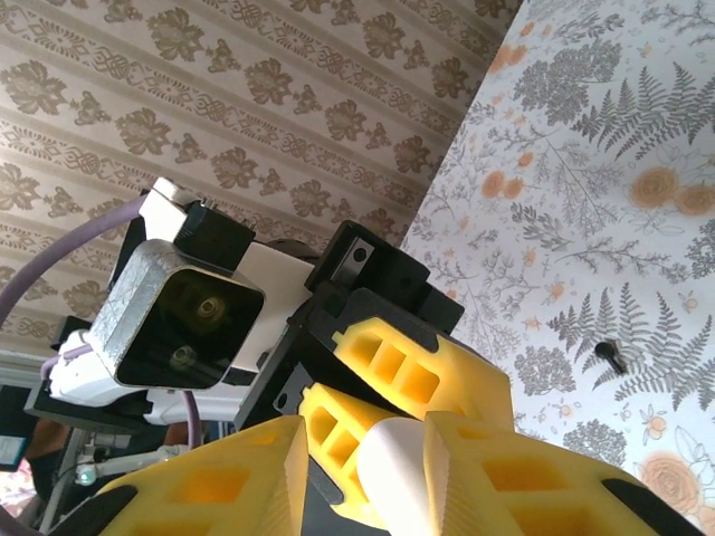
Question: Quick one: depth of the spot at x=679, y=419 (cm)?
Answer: About 33.2 cm.

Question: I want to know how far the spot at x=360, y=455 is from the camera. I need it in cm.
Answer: About 11.4 cm.

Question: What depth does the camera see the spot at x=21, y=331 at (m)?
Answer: About 0.676 m.

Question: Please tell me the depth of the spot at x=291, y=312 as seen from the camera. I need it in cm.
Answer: About 18.4 cm.

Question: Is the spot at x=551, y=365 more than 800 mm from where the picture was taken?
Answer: No.

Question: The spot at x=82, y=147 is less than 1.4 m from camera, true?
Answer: Yes.

